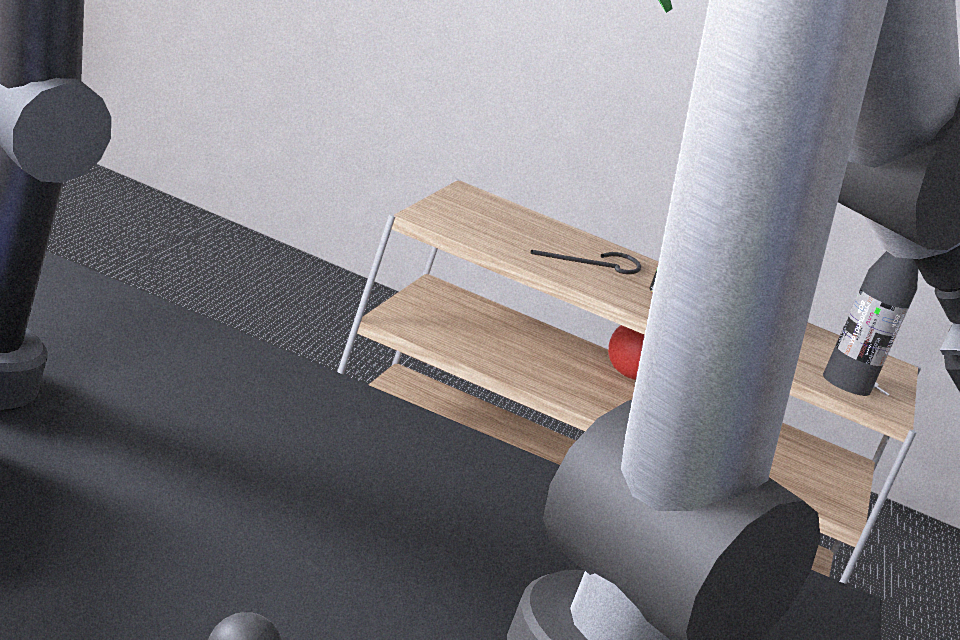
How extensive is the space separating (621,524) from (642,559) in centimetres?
2.4

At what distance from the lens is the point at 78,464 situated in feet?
3.31

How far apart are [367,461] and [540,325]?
3.584 ft

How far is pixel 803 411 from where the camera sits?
3.79m

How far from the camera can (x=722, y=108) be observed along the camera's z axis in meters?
0.79

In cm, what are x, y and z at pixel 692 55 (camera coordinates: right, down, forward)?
(47.8, -59.5, 366.3)

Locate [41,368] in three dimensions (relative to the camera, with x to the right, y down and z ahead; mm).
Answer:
(-283, 31, 1050)

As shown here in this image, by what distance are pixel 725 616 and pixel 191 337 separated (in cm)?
51.9

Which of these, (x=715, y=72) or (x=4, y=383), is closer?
(x=715, y=72)

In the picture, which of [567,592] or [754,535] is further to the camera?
[567,592]

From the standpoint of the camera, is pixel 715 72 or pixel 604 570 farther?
pixel 604 570

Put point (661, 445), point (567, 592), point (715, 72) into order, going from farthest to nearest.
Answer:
point (567, 592) → point (661, 445) → point (715, 72)

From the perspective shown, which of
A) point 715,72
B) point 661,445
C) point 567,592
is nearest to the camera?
point 715,72

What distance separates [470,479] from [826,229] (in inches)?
16.87

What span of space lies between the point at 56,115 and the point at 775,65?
0.44 metres

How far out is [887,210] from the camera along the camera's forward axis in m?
1.01

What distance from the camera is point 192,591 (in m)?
0.92

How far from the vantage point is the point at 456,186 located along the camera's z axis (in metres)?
2.19

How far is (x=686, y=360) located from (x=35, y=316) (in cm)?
55.1

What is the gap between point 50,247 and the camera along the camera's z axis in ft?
11.51

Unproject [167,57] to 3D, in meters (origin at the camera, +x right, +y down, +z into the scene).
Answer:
(-0.770, -0.646, 4.013)

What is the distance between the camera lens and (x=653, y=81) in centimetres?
370.1

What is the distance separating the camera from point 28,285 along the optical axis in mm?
1026
